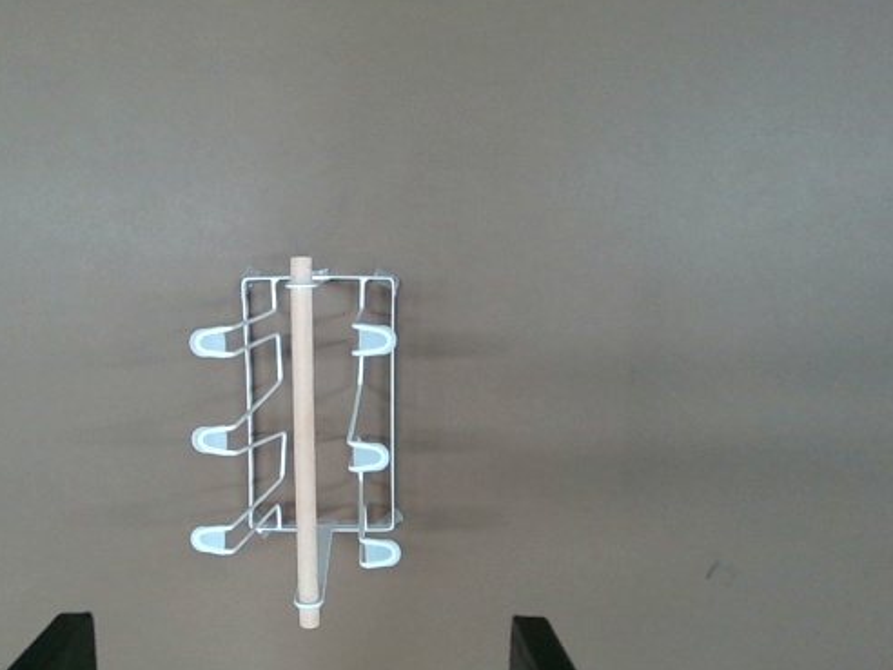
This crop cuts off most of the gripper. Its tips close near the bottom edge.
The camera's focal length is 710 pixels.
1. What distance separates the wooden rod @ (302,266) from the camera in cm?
43.7 cm
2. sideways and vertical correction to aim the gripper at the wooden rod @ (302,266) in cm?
1.8 cm left, then 11.6 cm up
